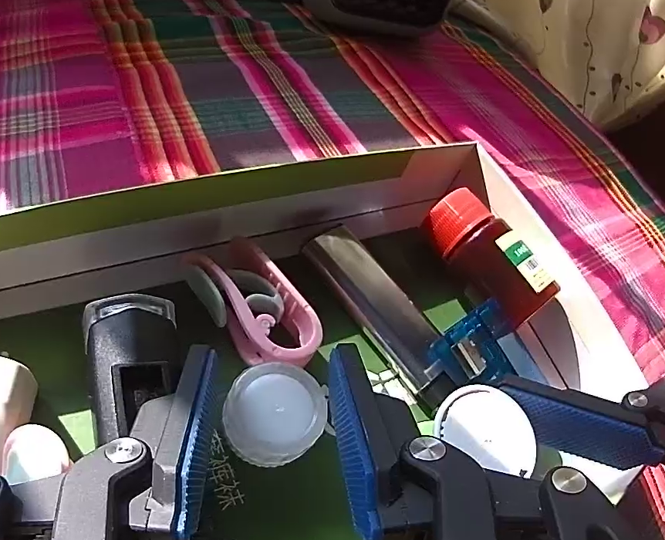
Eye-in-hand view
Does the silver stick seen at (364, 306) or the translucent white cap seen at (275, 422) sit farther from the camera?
The silver stick.
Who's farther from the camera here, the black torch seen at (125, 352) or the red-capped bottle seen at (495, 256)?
The red-capped bottle.
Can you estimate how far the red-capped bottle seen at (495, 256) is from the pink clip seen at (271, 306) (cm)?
8.2 cm.
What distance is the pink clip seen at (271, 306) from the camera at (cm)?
14.1 cm.
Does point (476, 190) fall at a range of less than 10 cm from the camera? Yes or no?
No.
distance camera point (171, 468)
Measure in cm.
7.4 cm.
